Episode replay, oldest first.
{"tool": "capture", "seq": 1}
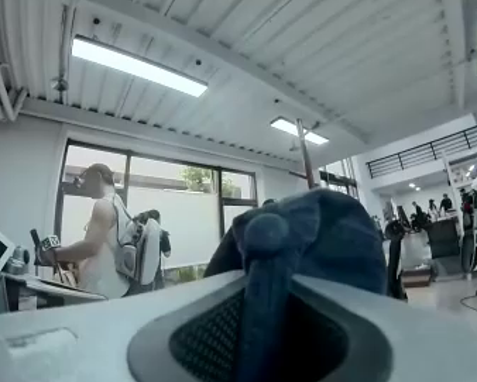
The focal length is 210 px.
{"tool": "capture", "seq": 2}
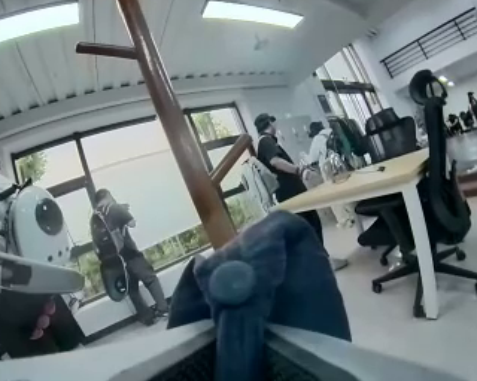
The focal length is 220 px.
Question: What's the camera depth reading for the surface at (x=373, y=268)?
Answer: about 4.9 feet

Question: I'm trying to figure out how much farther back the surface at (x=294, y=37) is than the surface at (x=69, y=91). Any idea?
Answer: about 2.6 feet

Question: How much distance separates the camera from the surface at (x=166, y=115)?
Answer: about 0.9 feet

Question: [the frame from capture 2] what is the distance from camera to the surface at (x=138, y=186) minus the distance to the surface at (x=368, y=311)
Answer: about 6.1 feet

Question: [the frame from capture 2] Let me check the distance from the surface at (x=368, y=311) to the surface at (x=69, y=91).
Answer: about 11.5 feet

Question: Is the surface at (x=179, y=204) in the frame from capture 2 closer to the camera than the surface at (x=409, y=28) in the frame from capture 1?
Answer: no

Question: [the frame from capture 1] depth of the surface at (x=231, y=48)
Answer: about 5.6 feet

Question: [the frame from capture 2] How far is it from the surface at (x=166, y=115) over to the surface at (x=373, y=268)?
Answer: about 5.9 feet

